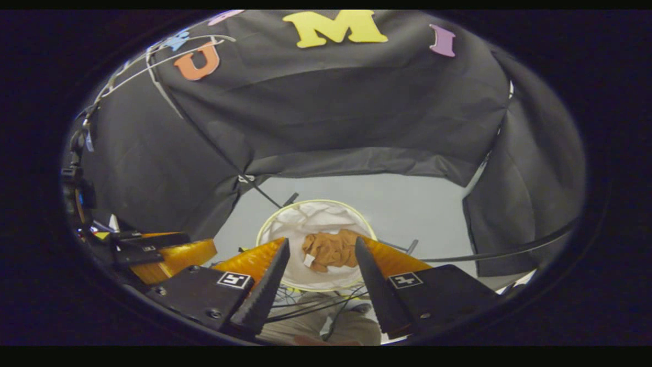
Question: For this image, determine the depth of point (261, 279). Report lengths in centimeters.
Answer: 8.0 centimetres

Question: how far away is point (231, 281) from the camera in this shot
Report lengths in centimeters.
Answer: 6.3 centimetres

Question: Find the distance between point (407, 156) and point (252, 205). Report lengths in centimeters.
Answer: 119.3 centimetres

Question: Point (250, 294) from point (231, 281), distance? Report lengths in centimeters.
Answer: 1.4 centimetres

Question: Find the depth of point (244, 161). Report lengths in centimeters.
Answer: 110.2 centimetres

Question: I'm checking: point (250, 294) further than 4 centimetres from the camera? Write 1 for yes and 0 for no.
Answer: 1

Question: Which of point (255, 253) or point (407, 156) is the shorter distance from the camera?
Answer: Point (255, 253)

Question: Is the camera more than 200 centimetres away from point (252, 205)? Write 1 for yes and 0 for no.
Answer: 0

